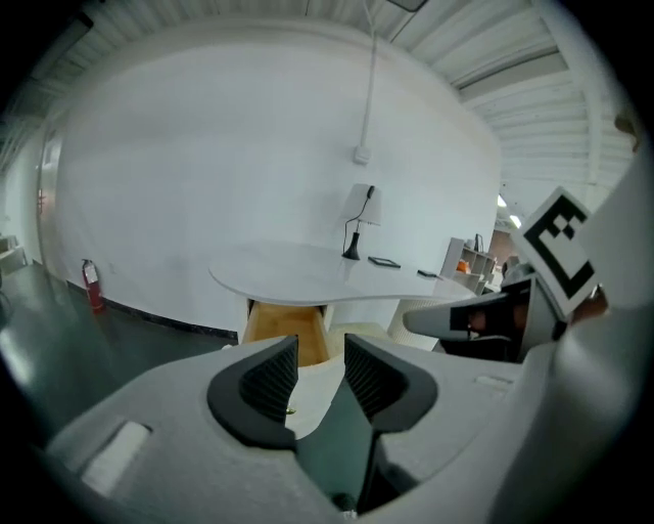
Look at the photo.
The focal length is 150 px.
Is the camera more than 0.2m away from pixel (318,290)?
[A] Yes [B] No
A
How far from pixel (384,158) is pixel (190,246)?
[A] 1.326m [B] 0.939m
A
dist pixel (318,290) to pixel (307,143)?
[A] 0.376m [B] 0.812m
B
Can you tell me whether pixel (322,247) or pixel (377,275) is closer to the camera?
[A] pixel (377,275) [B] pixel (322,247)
A
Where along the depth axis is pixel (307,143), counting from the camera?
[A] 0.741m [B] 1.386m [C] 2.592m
A
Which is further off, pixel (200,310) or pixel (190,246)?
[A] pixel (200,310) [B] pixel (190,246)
A
